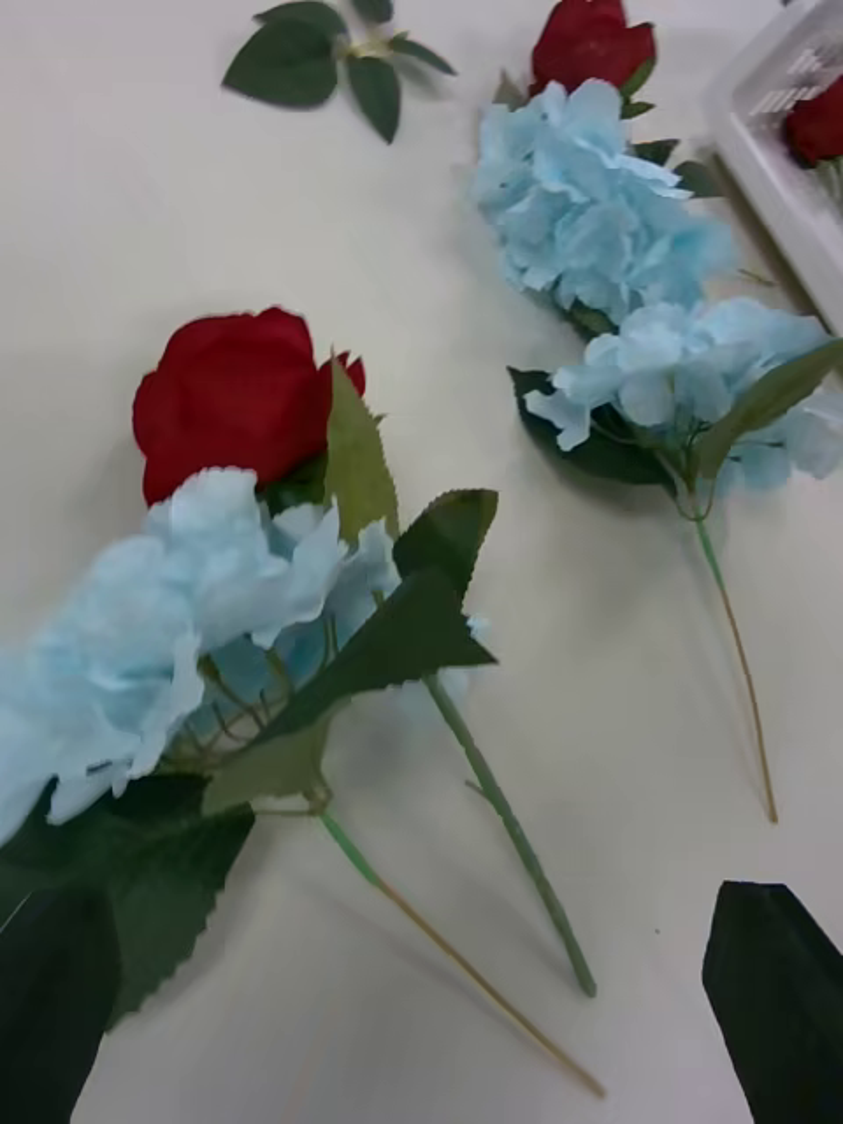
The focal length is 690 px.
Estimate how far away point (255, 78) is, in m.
0.364
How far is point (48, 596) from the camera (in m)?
0.245
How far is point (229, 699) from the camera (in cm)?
25.0
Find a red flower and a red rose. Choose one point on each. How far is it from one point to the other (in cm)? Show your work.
Red flower: at (815, 130), depth ≈ 62.8 cm
Red rose: at (575, 44), depth ≈ 44.4 cm
Offset across the image ≈ 27.1 cm
Depth offset = 62.8 - 44.4 = 18.4 cm
Total distance = sqrt(offset across the image^2 + depth offset^2) = sqrt(27.1^2 + 18.4^2) = 32.8 cm
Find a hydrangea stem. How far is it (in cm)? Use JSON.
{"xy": [706, 545], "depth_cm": 42.6}
